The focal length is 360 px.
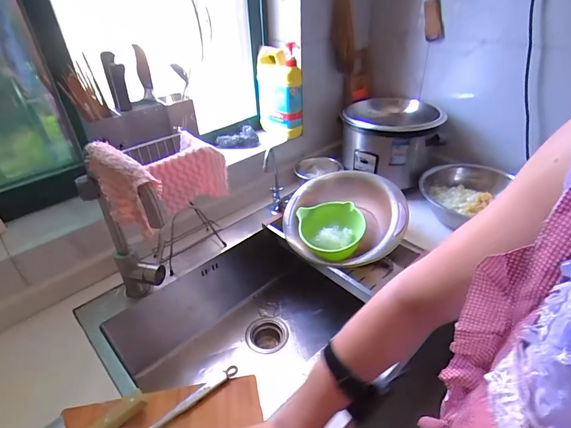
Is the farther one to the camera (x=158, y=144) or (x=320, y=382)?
(x=158, y=144)

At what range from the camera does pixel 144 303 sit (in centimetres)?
78.7

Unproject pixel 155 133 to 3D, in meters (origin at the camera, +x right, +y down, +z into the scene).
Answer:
(-0.293, -0.182, 0.802)

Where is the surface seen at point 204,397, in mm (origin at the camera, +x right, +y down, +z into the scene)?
(-126, 287, 556)

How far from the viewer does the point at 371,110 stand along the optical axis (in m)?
1.07

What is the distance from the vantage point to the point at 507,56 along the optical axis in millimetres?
1050

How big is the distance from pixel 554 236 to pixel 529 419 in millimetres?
106

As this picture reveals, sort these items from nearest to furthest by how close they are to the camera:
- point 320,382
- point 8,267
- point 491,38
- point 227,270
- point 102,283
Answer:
point 320,382, point 8,267, point 102,283, point 227,270, point 491,38

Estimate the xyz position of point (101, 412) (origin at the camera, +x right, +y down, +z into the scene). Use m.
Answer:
(-0.281, 0.302, 0.541)

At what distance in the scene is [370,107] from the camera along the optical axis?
107.9 cm

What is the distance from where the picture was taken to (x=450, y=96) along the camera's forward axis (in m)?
1.06

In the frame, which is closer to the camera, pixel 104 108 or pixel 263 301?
pixel 104 108

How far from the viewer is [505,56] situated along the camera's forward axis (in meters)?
1.05

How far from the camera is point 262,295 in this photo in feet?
3.27

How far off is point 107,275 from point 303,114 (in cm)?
67.6

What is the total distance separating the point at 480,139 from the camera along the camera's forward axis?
3.824ft

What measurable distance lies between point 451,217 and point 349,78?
0.50m

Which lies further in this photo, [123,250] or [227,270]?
[227,270]

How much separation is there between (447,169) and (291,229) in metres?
0.47

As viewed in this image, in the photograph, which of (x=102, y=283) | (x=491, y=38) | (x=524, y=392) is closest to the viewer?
(x=524, y=392)

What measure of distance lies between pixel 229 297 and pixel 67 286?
37.1cm

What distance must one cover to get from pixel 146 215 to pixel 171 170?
167 mm

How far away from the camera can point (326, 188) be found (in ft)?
3.15
